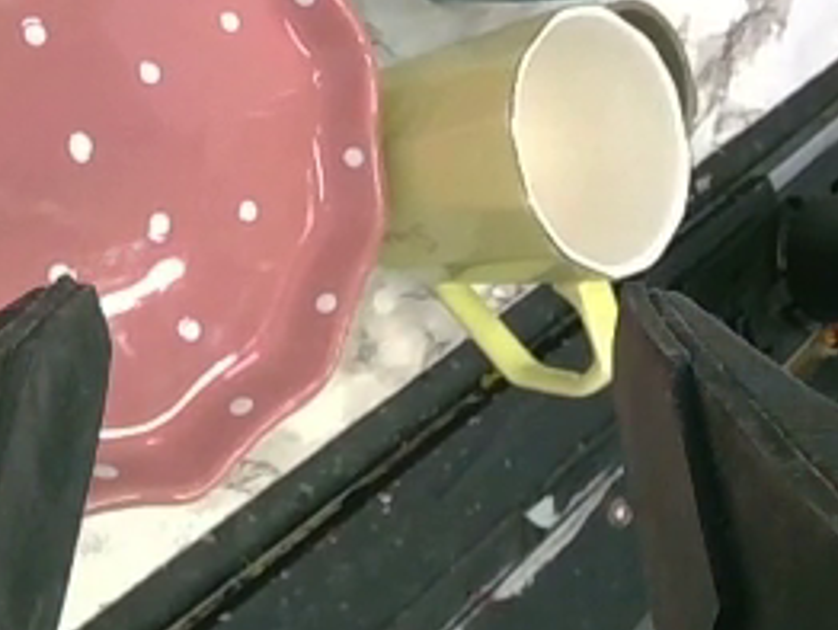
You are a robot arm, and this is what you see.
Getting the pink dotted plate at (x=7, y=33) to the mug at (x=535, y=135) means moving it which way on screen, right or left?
right
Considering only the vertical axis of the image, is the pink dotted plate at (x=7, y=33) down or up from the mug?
up
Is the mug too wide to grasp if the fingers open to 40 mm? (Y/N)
Y
